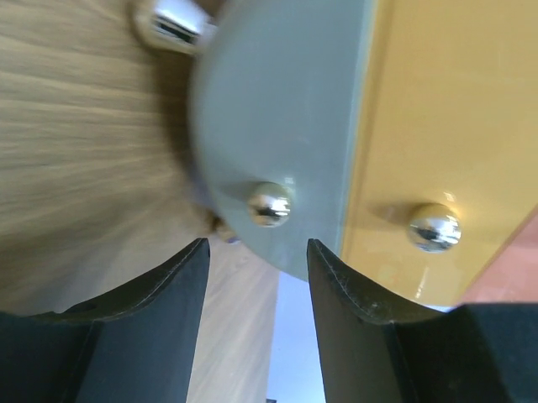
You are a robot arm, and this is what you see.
Compared with the jaws, the yellow drawer at pixel (x=445, y=126) is off to the right.
The axial distance from the jaws to the small shiny knob at pixel (x=269, y=204) is 2.2 centimeters.
The lateral shift required before the jaws line up with the small shiny knob at pixel (x=269, y=204) is 0.5 centimeters to the right.
Along where the gripper points, the separation between its tips and the yellow drawer at pixel (x=445, y=126) is 2.1 centimeters.
